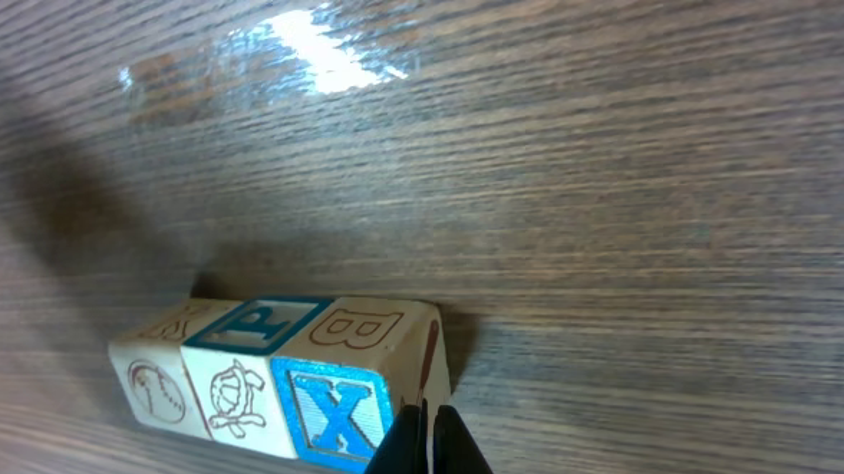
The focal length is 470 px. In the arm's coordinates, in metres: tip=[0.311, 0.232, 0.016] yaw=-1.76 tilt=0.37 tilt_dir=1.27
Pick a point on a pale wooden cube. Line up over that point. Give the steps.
Pale wooden cube: pixel (144, 352)
Where the gripper would land: (467, 356)
Error right in the image: about -0.077 m
Error up in the image: about -0.001 m
Image right, in the arm's axes = (cos(yaw), sin(yaw)) = (cos(-1.76), sin(-1.76)) = (-0.188, -0.982)
Image up, in the arm's axes = (-sin(yaw), cos(yaw)) = (0.982, -0.188)
Move = error right * image right + error up * image up = -0.077 * (-0.188, -0.982) + (-0.001) * (0.982, -0.188) = (0.013, 0.076) m
Goal = tip + move = (0.311, 0.232) + (0.013, 0.076) = (0.324, 0.308) m
Distance to move = sqrt(0.013^2 + 0.076^2) = 0.077 m
Lined up to begin with (within 0.02 m)? 0.077 >= 0.02, so no
